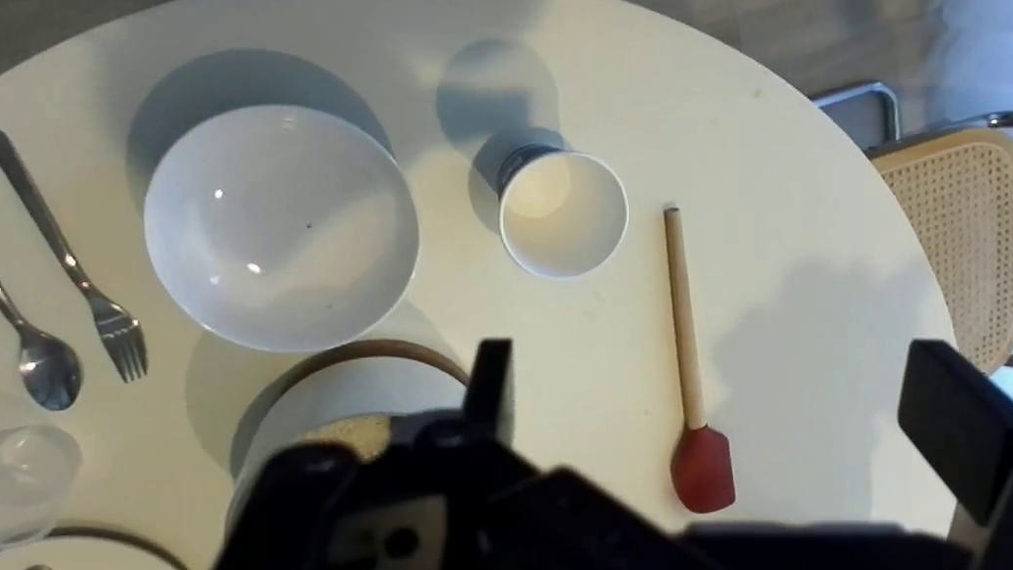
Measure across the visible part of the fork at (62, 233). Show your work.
True span ≈ 19.3 cm
Edges: (6, 134), (144, 375)
Apparent span = √((144 - 6)² + (375 - 134)²) = 278 px
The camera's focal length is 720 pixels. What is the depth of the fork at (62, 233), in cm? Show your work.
Distance = focal length × true span / apparent span = 720 × 19.3 / 278 = 50.0 cm
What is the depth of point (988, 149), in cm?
104.8
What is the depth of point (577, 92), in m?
0.564
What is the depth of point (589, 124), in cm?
57.6
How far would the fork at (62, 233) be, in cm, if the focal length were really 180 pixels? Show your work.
Distance = focal length × true span / apparent span = 180 × 19.3 / 278 = 12.5 cm
